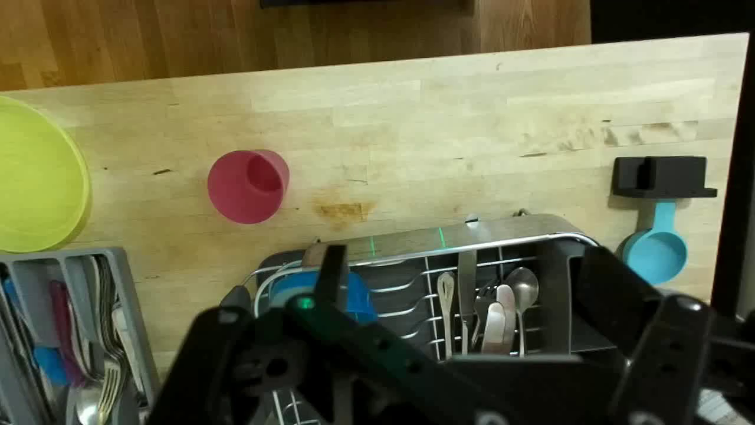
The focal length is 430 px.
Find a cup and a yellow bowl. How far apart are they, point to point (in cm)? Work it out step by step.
Cup: at (248, 179), depth ~ 51.9 cm
Yellow bowl: at (45, 176), depth ~ 51.9 cm
Offset across the image ~ 24.2 cm
Depth offset = 51.9 - 51.9 = 0.0 cm
Total distance = sqrt(offset across the image**2 + depth offset**2) = sqrt(24.2**2 + 0.0**2) = 24.2 cm
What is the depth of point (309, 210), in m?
0.53
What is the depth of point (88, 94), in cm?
49.4
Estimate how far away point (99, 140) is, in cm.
50.8
